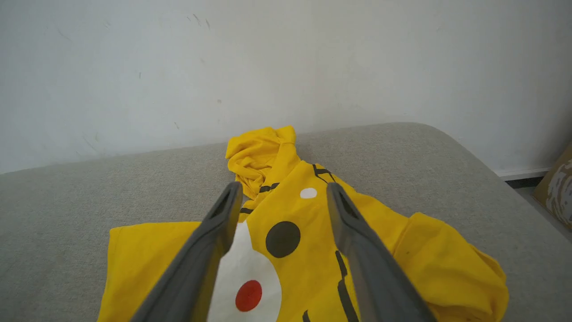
The nearer to the camera, of the surface at (x=457, y=254) and the surface at (x=266, y=184), is the surface at (x=457, y=254).
Of the surface at (x=204, y=303) and the surface at (x=243, y=58), nearest the camera position is the surface at (x=204, y=303).
Checking the surface at (x=233, y=116) against the surface at (x=207, y=154), the farther from the camera turns out to be the surface at (x=233, y=116).
